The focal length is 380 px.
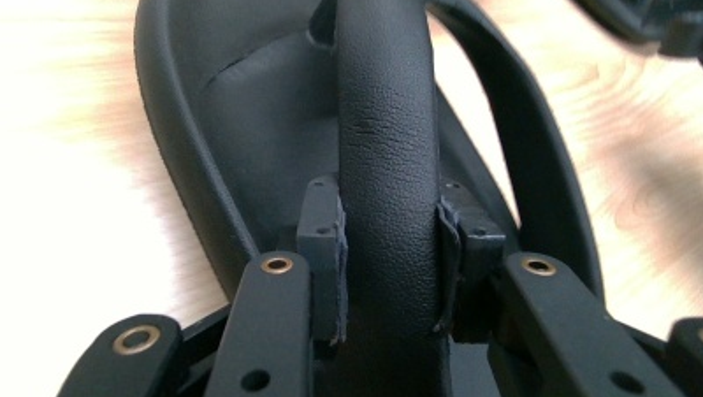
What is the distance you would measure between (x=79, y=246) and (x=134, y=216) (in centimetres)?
2.3

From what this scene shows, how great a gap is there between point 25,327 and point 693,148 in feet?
1.696

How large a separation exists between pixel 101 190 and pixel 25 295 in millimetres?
48

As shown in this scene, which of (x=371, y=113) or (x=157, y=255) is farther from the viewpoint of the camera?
(x=157, y=255)

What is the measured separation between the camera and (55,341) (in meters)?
0.137

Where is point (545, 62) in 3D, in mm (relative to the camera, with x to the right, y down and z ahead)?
(167, -117, 331)

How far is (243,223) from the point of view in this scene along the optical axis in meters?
0.088

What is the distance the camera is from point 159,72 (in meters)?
0.094

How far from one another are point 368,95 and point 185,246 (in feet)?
0.396

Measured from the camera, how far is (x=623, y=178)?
31.1cm

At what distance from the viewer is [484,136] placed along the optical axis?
26.6 centimetres

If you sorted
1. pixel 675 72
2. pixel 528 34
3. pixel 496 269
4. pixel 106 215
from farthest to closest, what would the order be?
pixel 675 72 > pixel 528 34 > pixel 106 215 > pixel 496 269

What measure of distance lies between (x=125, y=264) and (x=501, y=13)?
343 mm

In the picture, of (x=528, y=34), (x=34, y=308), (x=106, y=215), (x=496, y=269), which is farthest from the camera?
(x=528, y=34)

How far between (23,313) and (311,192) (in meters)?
0.127

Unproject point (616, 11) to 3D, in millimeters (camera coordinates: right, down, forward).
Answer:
(261, -185, 380)

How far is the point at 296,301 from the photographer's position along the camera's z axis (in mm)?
61

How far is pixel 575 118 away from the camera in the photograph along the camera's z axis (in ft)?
1.037

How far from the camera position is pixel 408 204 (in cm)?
8.4

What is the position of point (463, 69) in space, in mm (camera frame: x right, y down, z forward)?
(82, -96, 284)

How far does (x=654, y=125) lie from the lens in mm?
361

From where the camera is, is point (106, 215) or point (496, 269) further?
point (106, 215)

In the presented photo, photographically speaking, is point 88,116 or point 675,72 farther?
point 675,72
